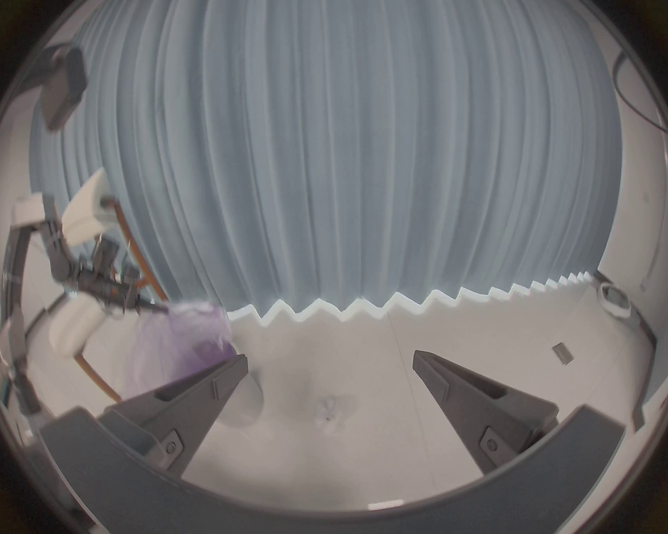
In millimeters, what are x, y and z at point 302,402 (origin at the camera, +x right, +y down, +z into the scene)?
(-101, 443, 506)

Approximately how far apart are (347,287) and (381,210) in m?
0.346

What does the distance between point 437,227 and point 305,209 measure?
1.678 ft

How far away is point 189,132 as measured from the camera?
0.454 metres

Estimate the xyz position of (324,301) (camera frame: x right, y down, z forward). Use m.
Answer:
(-0.047, 0.179, 0.929)

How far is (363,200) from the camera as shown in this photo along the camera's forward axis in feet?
2.094

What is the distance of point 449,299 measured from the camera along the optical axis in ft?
2.792

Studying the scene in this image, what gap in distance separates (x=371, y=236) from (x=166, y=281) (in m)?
1.074

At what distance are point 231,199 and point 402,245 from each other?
2.239 ft

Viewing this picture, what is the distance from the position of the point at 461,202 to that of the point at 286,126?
709mm

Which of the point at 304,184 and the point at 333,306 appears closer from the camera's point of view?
the point at 304,184

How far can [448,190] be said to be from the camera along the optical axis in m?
0.544

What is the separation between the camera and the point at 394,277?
787 mm

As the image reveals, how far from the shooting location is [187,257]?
73.2 centimetres

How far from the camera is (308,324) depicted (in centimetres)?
80.3

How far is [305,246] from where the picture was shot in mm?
743

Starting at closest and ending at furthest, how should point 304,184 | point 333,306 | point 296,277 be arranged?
point 304,184
point 296,277
point 333,306

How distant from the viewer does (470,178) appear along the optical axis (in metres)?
0.559

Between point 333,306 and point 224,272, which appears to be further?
point 333,306

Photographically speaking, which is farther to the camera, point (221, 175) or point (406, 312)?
point (406, 312)

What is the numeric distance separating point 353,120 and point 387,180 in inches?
9.09

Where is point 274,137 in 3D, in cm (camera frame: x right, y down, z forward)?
(-18.7, -41.1, 48.5)

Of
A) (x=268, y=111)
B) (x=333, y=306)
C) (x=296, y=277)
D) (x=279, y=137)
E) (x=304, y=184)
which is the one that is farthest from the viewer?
(x=333, y=306)
